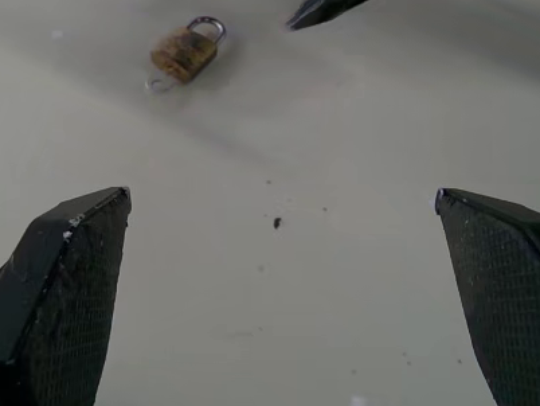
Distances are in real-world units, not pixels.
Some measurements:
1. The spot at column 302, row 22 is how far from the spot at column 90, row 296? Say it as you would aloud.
seventeen centimetres
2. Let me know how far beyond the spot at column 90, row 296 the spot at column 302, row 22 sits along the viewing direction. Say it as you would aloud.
fourteen centimetres
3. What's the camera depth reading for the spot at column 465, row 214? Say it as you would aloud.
ten centimetres
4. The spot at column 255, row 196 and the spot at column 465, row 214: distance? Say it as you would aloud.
twelve centimetres
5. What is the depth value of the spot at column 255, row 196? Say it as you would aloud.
twenty centimetres
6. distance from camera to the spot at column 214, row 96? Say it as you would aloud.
twenty-two centimetres
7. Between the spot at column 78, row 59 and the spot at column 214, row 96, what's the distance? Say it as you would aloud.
six centimetres
